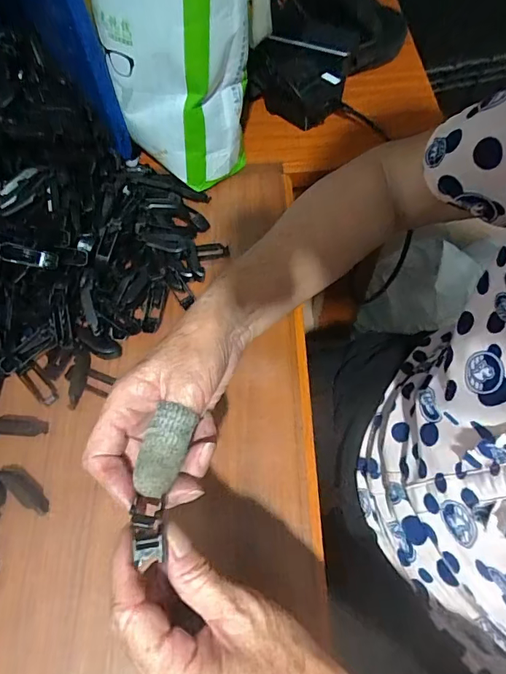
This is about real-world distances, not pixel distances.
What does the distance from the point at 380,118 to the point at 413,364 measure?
1.159ft

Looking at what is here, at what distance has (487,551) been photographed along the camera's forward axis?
31.5 cm

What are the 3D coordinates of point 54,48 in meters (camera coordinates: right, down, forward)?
(-0.245, -0.356, 0.487)

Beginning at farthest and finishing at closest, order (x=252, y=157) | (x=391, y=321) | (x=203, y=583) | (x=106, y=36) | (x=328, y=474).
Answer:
(x=391, y=321), (x=252, y=157), (x=328, y=474), (x=106, y=36), (x=203, y=583)

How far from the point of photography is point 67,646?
33.5 cm

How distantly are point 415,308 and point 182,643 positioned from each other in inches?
38.01

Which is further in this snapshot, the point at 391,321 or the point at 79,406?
the point at 391,321

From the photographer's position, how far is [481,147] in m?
0.280

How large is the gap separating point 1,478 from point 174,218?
30.6 cm

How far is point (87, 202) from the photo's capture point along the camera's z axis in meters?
0.438

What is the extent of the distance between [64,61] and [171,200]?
22.6cm

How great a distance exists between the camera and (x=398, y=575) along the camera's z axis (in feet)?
1.439

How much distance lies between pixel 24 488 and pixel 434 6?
1.202 meters

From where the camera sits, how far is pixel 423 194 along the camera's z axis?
0.354m

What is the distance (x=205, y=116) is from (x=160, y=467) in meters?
0.371

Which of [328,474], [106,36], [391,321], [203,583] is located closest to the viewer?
[203,583]

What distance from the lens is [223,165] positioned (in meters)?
0.502

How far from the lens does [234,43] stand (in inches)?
15.95

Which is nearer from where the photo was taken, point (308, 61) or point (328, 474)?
point (328, 474)

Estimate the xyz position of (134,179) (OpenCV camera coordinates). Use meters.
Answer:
(-0.139, -0.184, 0.483)

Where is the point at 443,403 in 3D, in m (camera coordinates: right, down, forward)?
(0.142, 0.048, 0.345)

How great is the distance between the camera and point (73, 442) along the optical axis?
1.275 ft

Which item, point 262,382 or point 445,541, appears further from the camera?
point 262,382
